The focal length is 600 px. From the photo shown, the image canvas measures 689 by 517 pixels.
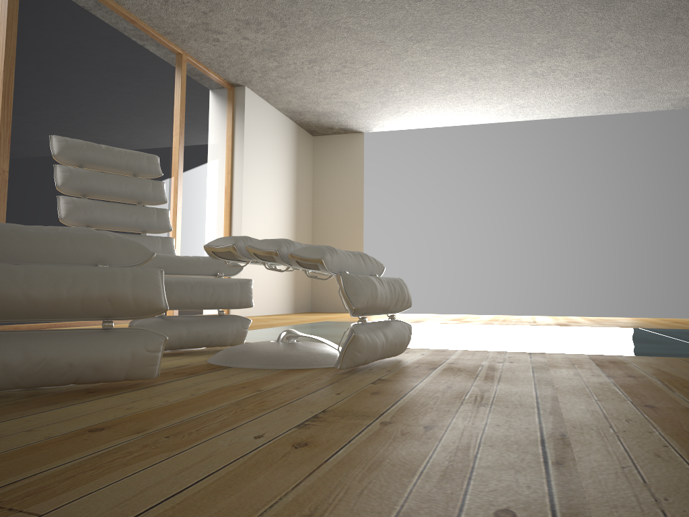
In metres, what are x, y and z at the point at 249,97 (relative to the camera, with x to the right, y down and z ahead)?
(-1.03, -1.55, 6.47)

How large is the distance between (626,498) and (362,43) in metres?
5.01

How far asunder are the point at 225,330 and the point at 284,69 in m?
4.02

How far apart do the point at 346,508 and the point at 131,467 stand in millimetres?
325

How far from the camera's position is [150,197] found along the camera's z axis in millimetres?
3021

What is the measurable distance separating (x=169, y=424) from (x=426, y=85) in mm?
5729

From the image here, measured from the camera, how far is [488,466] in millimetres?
822

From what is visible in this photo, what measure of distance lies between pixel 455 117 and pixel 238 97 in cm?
272

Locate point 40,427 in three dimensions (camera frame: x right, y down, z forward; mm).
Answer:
(-529, 325, 1036)

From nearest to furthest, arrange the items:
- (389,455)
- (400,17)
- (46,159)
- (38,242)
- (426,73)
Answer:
(389,455), (38,242), (46,159), (400,17), (426,73)

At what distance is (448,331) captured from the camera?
394 centimetres

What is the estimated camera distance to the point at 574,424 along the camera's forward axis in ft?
3.61

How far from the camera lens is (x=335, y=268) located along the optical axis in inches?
74.8

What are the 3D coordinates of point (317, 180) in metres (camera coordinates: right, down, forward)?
(-0.37, -0.84, 8.29)

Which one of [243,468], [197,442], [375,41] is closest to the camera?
[243,468]

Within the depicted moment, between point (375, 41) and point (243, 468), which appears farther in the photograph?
point (375, 41)

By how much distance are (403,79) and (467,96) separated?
93cm

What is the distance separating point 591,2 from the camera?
4499 mm

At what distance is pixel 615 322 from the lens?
5548 mm

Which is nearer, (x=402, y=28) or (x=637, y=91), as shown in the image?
(x=402, y=28)

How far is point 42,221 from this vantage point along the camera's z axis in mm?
3862

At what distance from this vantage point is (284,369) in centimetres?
188

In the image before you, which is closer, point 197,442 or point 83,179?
point 197,442
